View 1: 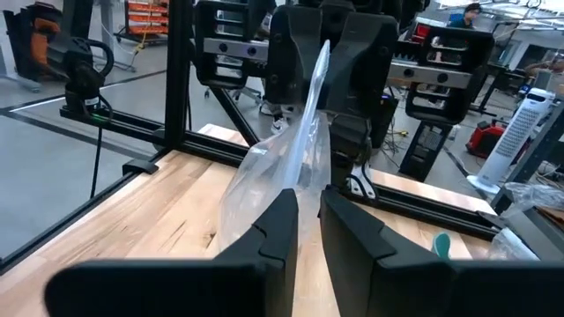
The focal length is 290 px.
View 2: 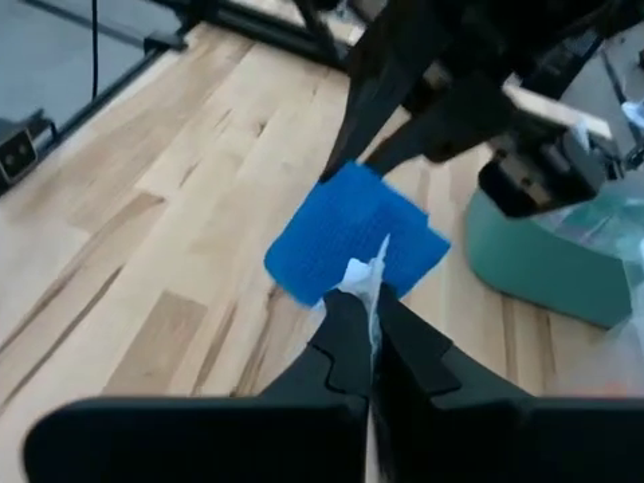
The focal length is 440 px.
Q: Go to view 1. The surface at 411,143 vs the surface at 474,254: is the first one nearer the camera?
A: nope
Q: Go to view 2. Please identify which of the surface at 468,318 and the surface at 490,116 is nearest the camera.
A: From the camera's viewpoint, the closer of the surface at 468,318 and the surface at 490,116 is the surface at 490,116.
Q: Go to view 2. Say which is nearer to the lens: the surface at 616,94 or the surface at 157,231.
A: Comparing the surface at 616,94 with the surface at 157,231, the nearer to the camera is the surface at 157,231.
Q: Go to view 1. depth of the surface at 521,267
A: The range from the camera to the surface at 521,267 is 34 millimetres.
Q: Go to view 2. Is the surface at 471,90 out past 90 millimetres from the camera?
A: yep
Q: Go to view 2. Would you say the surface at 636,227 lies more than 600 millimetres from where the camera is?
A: nope
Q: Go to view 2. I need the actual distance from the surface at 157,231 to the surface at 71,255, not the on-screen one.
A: The distance separating the surface at 157,231 and the surface at 71,255 is roughly 79 millimetres.
